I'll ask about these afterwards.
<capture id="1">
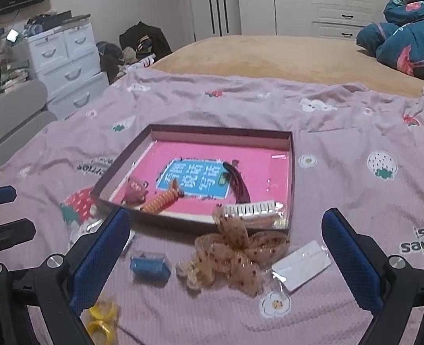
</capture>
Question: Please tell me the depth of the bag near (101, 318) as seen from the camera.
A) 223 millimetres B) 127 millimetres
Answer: A

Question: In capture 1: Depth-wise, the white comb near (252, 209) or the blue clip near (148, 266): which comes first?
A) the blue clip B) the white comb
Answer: A

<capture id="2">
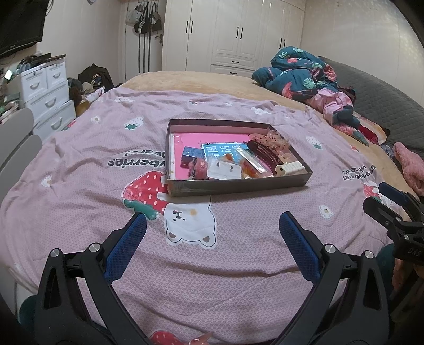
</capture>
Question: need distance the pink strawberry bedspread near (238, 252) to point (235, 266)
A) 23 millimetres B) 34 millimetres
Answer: A

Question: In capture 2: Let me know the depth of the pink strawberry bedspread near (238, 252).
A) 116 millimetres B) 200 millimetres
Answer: B

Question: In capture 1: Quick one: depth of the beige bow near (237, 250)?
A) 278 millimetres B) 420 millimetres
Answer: A

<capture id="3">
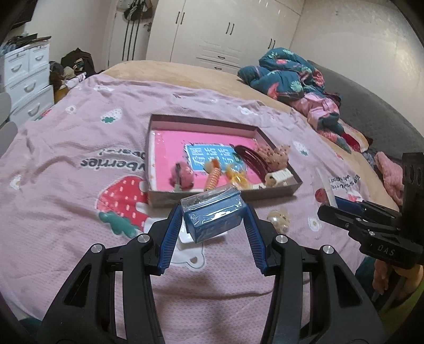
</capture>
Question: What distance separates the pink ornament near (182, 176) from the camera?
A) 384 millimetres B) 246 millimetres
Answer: B

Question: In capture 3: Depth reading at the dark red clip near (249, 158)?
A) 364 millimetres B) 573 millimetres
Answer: A

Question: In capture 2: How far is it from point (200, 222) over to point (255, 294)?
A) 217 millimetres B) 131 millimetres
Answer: B

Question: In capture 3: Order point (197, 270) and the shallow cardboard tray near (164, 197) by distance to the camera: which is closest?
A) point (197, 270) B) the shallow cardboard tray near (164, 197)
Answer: A

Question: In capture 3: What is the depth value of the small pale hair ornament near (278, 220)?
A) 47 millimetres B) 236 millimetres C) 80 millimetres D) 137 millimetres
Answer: B

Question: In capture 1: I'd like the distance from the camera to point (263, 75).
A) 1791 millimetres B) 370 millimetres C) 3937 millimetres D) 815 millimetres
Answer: D

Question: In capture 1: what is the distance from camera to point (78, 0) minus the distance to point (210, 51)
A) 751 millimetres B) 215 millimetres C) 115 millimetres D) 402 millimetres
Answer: B

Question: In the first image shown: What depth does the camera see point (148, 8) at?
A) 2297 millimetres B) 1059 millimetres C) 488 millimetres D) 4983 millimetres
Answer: A

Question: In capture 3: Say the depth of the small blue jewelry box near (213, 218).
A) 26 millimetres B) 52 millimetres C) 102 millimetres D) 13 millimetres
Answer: C

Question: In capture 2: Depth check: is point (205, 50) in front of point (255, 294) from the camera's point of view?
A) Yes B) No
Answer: B

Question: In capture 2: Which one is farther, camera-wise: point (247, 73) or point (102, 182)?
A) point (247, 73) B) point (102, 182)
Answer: A

